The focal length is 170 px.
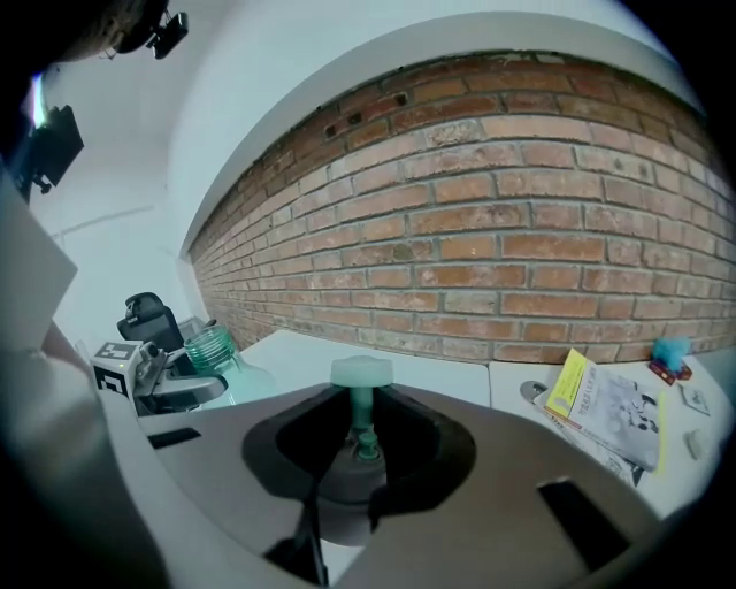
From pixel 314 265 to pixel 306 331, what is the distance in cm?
28.6

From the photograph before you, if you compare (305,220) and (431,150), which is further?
(305,220)

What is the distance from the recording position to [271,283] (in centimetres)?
69.3

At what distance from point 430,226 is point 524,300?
0.823 ft

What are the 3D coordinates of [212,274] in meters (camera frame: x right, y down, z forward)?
(-1.254, -0.216, 1.163)

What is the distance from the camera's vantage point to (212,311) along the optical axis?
1541mm

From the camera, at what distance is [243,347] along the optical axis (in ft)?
4.20

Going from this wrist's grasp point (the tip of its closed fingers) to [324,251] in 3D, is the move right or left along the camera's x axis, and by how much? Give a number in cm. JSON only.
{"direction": "left", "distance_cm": 10.8}

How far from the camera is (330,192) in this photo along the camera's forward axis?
1.369 feet

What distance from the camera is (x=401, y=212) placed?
1.153 ft

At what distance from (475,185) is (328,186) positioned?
1.163ft

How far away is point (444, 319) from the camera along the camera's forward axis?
383 millimetres

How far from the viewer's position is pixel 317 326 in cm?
62.1

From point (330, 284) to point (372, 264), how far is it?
0.520ft

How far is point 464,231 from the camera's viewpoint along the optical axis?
30.4 cm

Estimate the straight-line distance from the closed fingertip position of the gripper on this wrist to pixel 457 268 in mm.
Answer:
327

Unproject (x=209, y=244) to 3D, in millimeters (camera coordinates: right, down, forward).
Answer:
(-1148, -418, 1014)

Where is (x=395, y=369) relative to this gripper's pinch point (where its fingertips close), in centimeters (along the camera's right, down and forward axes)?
(8.6, 12.4, 31.7)

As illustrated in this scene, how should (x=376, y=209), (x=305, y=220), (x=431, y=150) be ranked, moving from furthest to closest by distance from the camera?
(x=305, y=220), (x=376, y=209), (x=431, y=150)

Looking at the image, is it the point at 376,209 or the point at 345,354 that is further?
the point at 345,354

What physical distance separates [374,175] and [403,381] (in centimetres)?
48.2

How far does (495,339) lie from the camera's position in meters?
0.34

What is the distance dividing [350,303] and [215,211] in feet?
3.54

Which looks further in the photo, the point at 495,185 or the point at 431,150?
the point at 431,150

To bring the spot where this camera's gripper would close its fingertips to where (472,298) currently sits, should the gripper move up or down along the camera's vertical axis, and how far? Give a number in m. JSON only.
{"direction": "up", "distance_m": 0.057}

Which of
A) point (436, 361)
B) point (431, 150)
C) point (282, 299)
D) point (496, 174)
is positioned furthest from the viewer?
point (282, 299)

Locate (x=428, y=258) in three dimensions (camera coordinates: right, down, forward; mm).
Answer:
(139, -91, 358)
